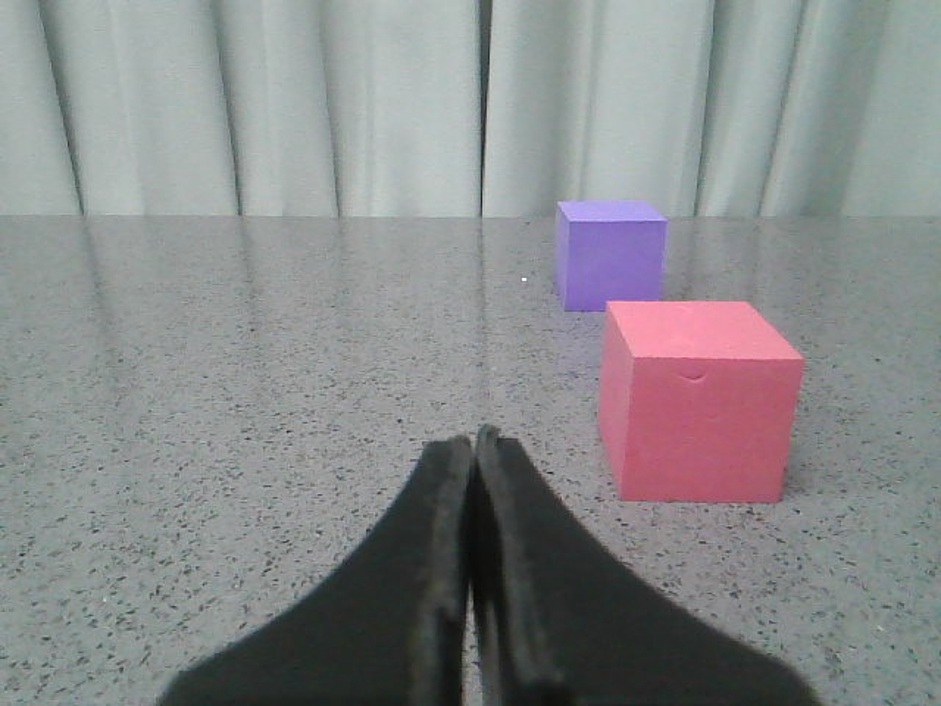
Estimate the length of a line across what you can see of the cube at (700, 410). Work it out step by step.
Actual size ≈ 8.1 cm
Endpoints: (700, 302), (700, 500)
Size in pixels = 500 - 302 = 198 px
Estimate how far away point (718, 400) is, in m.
0.258
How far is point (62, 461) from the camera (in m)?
0.305
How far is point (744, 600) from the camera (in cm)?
22.8
